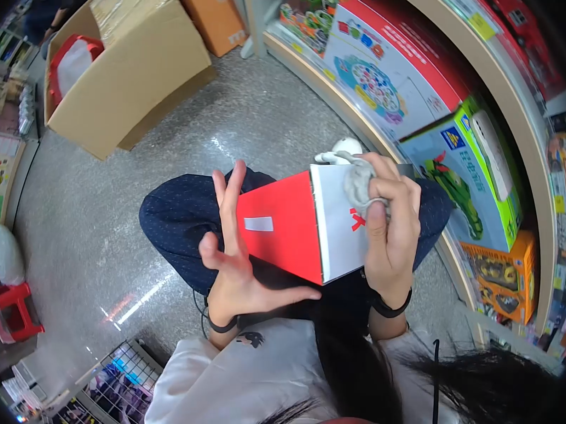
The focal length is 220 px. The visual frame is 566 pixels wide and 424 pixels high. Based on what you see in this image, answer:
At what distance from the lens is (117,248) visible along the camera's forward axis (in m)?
0.592

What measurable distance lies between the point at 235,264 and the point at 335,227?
3.61 inches

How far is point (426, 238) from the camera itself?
36.8 centimetres

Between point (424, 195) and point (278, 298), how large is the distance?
0.359 meters

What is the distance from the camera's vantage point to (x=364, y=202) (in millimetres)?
169

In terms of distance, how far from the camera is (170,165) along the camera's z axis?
581 millimetres

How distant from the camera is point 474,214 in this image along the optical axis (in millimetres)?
333

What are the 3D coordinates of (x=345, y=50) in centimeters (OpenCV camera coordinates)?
(12.8, -31.7, 32.6)

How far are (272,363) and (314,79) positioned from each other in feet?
2.072

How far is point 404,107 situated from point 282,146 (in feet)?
1.138

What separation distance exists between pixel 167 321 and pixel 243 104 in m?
0.759

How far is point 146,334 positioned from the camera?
60.5 centimetres

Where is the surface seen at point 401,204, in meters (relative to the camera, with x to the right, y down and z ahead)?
(0.094, -0.006, 0.153)

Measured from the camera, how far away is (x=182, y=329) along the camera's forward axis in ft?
2.014

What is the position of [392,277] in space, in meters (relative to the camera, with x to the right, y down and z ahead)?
(0.103, 0.062, 0.178)

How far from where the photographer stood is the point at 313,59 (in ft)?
1.409

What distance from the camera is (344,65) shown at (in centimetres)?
37.0

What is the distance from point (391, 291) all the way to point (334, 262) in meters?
0.083
